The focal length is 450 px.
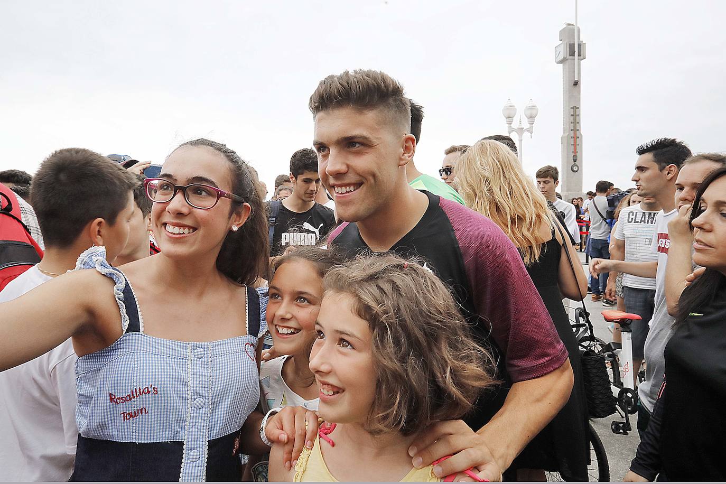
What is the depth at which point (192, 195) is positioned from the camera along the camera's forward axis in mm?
1636

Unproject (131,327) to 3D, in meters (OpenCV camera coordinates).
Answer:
(-0.74, 0.27, 1.46)

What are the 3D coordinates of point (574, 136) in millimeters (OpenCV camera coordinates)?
(8639, -4325, 18562)

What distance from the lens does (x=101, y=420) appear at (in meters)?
1.41

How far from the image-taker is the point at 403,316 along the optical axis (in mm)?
1371

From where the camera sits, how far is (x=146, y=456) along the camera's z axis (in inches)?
56.1

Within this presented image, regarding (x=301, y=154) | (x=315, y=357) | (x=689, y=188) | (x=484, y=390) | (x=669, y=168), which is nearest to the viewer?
(x=315, y=357)

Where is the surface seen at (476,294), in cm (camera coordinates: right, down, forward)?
(41, 19, 164)

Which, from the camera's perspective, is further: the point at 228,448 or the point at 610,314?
the point at 610,314

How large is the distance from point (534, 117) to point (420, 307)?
14.7 m

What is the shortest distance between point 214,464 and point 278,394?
0.53m

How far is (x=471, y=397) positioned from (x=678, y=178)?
8.86ft

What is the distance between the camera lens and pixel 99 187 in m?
2.10

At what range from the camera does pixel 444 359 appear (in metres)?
1.38

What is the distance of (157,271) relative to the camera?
164cm

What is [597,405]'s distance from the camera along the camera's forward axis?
9.78 feet

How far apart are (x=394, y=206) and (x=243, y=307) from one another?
28.4 inches

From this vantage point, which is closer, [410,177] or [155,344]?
[155,344]

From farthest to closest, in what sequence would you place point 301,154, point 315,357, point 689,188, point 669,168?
point 301,154, point 669,168, point 689,188, point 315,357

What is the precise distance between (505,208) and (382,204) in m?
1.33

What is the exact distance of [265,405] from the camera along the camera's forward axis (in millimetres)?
2035

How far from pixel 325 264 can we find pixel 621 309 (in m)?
6.02

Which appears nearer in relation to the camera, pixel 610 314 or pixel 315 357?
pixel 315 357
